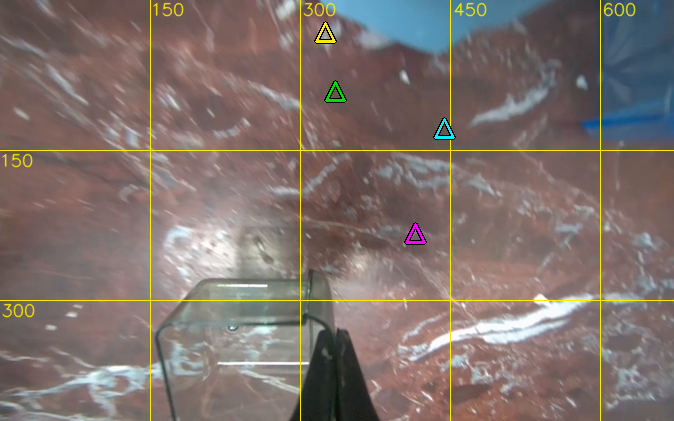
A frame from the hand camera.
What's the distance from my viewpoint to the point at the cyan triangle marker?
103 mm
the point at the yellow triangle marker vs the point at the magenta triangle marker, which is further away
The point at the magenta triangle marker
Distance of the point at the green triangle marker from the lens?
99 mm
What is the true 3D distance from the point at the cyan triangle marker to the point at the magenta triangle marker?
47 mm
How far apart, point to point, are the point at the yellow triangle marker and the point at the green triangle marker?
20 mm
